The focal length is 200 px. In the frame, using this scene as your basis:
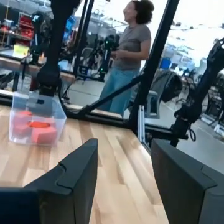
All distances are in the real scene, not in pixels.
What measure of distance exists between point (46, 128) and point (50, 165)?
109 mm

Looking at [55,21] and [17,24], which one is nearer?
[55,21]

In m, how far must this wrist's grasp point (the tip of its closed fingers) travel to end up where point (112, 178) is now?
0.396

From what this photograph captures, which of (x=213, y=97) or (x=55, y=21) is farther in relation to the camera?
(x=213, y=97)

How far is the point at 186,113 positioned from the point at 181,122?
0.050 m

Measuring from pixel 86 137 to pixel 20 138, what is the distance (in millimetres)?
204

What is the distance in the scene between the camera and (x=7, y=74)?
6.960ft

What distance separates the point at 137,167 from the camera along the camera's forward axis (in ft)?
1.835

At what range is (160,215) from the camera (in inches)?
16.02

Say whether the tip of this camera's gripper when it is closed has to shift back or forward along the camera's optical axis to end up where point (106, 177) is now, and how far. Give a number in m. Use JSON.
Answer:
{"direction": "forward", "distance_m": 0.364}

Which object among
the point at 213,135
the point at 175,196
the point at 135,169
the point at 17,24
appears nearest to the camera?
the point at 175,196

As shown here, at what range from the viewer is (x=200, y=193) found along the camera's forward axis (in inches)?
2.47

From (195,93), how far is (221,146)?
12.786 ft

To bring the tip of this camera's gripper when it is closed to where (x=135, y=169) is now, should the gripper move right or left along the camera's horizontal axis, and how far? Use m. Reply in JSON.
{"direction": "right", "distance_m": 0.055}

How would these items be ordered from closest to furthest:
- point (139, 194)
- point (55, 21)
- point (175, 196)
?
1. point (175, 196)
2. point (139, 194)
3. point (55, 21)

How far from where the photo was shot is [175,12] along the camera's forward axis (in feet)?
2.365

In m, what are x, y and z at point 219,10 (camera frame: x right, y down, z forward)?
(2.246, -2.116, 4.226)

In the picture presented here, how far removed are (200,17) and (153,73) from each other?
4.390m

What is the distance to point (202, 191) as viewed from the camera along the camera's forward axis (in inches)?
2.41

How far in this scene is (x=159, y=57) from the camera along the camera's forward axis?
765mm

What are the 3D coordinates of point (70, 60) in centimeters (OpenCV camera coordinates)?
(-42.1, -51.9, 201.6)

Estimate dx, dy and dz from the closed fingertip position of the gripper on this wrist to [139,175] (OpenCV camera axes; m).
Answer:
(0.063, 0.146, 0.414)

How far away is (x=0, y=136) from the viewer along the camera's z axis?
1.683 feet

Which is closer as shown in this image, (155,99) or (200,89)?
(200,89)

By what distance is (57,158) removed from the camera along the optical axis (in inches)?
19.27

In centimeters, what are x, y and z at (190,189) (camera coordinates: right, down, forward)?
(2.7, 2.6, 6.8)

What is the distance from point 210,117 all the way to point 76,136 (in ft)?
17.368
